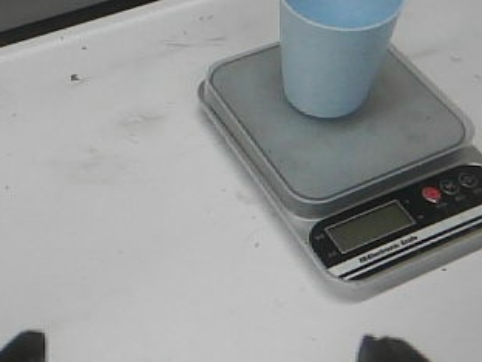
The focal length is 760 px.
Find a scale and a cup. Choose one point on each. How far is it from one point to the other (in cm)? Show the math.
Scale: pixel (386, 192), depth ≈ 48.1 cm
Cup: pixel (342, 0), depth ≈ 49.0 cm
Offset in the image plane ≈ 12.7 cm
Depth offset = 49.0 - 48.1 = 0.9 cm
Total distance = √(offset in the image plane² + depth offset²) = √(12.7² + 0.9²) = 12.7 cm
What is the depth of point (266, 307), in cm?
45.4
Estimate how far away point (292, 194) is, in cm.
46.4
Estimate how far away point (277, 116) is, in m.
0.504
